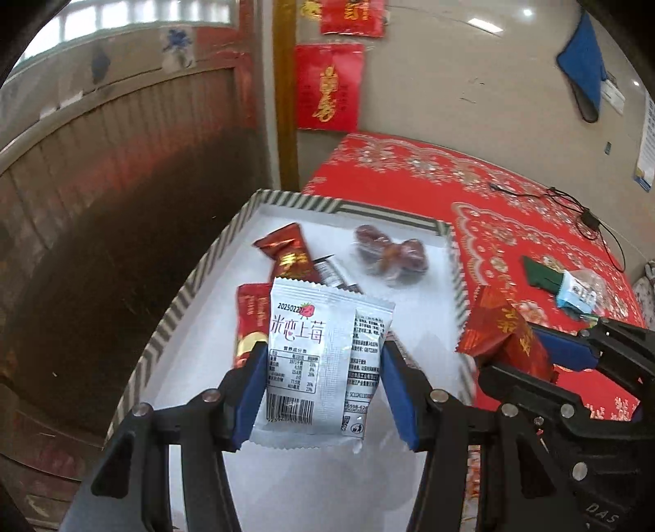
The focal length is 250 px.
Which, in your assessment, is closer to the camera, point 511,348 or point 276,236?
point 511,348

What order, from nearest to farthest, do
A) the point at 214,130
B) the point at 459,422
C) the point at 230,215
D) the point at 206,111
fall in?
the point at 459,422 → the point at 206,111 → the point at 214,130 → the point at 230,215

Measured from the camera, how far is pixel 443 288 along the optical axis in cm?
23.1

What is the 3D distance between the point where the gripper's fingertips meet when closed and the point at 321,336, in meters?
0.02

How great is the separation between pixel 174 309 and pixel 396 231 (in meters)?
0.23

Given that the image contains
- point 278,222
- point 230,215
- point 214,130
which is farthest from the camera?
point 230,215

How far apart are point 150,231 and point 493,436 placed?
16.63 inches

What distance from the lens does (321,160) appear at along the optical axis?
69.6 cm

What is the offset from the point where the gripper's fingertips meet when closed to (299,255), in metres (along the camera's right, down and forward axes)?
(-0.020, -0.057, 0.082)

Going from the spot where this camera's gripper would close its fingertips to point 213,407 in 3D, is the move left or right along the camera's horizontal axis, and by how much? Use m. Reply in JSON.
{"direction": "left", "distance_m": 0.036}

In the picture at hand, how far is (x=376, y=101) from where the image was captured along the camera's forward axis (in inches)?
20.66

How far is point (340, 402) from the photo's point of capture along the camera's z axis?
102mm

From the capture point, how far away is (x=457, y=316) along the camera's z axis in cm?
19.1

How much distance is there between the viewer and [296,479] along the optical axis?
0.411 ft

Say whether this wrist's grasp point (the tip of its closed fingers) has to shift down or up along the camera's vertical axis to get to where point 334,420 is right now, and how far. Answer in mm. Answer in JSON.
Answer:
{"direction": "down", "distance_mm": 26}

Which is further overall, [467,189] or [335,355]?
[467,189]

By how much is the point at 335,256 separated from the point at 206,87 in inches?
15.41

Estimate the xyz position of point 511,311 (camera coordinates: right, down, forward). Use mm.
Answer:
(93, 14, 98)

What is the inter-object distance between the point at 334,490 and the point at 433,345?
0.14 m

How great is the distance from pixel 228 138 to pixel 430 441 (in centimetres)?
55.8

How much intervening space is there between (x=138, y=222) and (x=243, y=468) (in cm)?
33.3

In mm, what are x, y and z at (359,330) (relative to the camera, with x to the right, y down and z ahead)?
(17, 22, 114)

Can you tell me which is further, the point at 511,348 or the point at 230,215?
the point at 230,215

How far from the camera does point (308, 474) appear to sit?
128 mm

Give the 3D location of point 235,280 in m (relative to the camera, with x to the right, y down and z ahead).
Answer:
(-0.084, -0.002, 0.230)

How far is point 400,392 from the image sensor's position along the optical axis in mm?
84

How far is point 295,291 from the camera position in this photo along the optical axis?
0.12 metres
